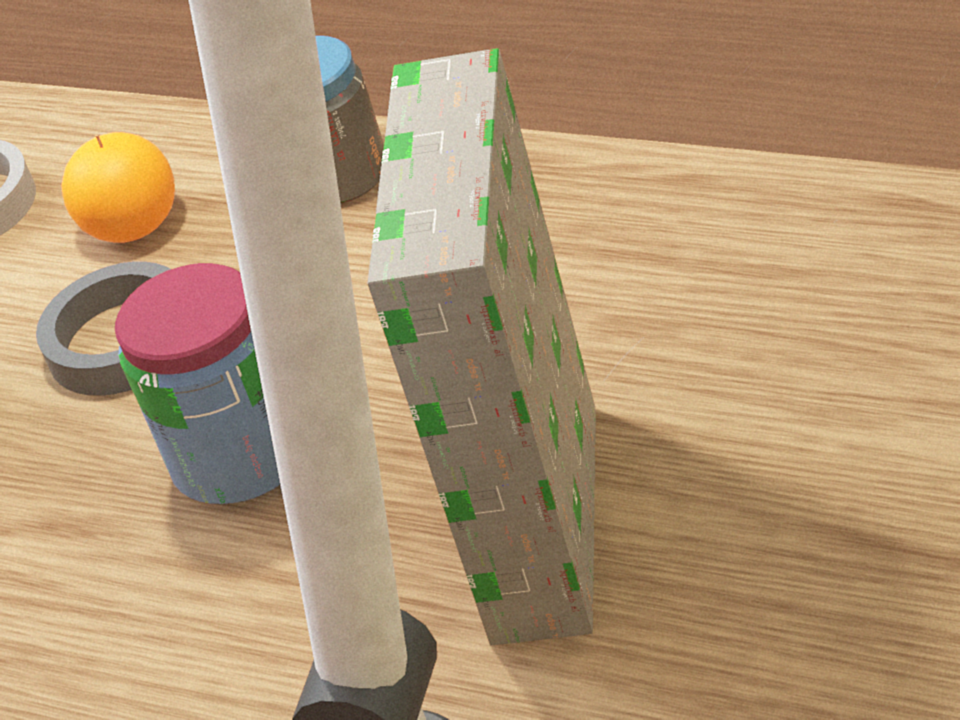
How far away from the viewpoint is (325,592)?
1079 millimetres

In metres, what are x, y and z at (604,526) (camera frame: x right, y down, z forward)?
(0.069, 0.092, 1.333)

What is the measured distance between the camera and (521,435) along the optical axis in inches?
46.42

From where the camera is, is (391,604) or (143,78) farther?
(143,78)

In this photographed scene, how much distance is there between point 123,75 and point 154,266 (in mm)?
1412

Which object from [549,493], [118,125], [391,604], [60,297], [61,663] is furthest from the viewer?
[118,125]

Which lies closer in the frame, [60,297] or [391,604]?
[391,604]

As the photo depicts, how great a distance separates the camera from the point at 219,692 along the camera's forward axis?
1306mm

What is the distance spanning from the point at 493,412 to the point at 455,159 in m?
0.125

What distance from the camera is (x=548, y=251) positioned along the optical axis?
1.306 meters

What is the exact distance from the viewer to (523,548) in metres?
1.233

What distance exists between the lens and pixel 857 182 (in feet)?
4.928

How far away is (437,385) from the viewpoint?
1.159 m

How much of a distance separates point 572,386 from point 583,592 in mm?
124

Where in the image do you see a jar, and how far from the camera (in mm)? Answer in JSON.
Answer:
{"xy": [199, 381], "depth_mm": 1344}

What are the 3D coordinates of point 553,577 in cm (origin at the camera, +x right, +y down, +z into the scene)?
(3.8, 11.3, 124.7)

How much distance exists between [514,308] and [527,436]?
6.3 centimetres

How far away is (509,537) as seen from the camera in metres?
1.228
